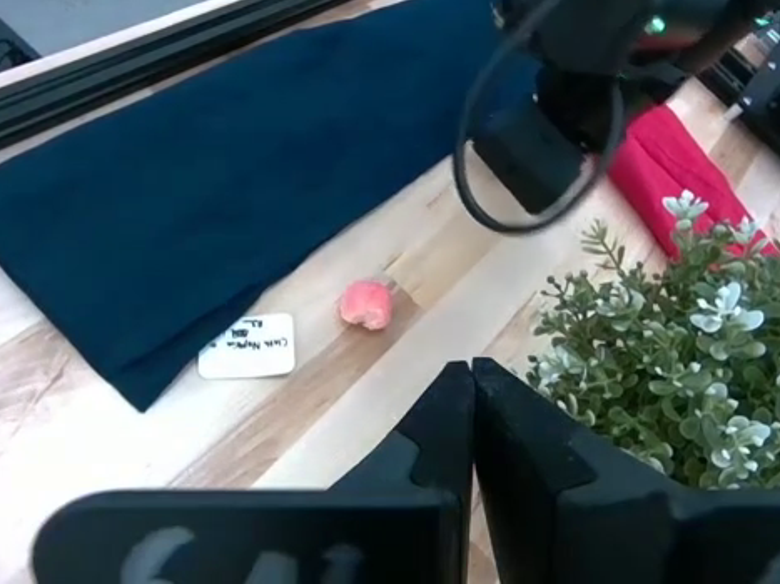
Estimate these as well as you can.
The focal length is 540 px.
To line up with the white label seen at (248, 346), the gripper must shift left.
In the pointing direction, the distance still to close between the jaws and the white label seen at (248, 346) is 16.9 cm.
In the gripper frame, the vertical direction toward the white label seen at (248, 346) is down.
